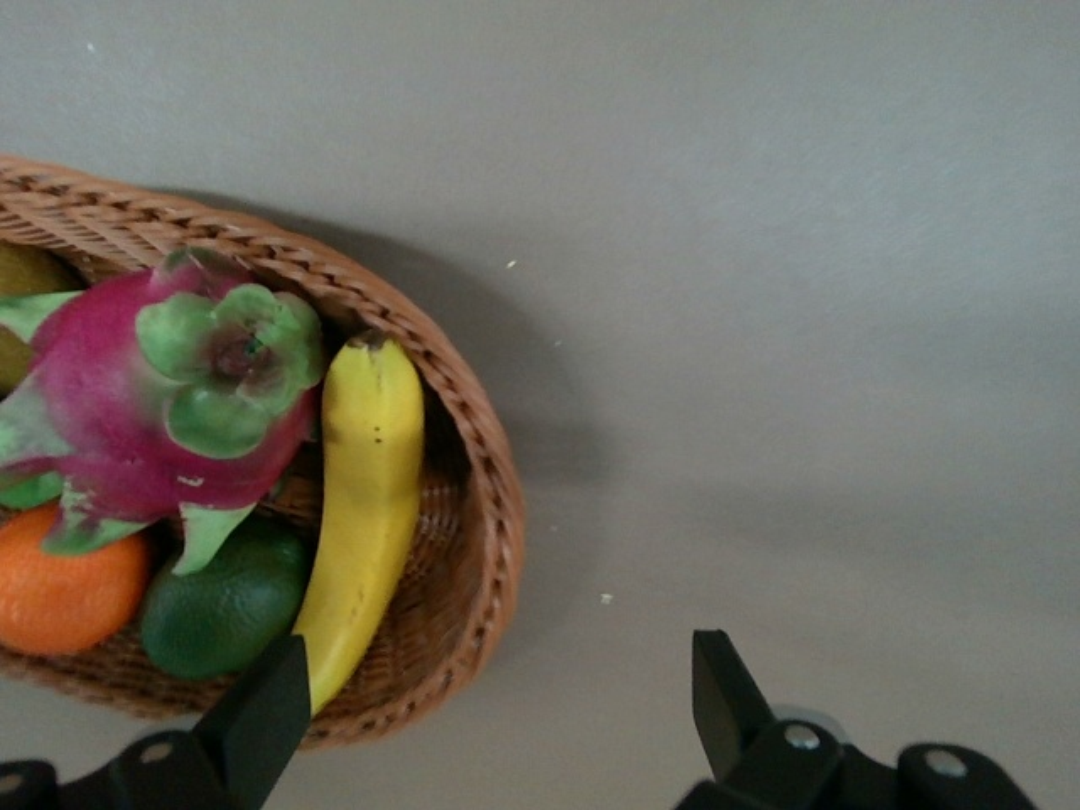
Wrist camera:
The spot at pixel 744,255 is 0.000 meters above the table.
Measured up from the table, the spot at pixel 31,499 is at 0.059 meters.
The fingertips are 0.155 meters off the table.
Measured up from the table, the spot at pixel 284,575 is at 0.061 meters.
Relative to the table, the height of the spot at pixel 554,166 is 0.000 meters.
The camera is 0.296 meters above the table.
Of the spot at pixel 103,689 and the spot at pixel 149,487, the spot at pixel 149,487 is higher.
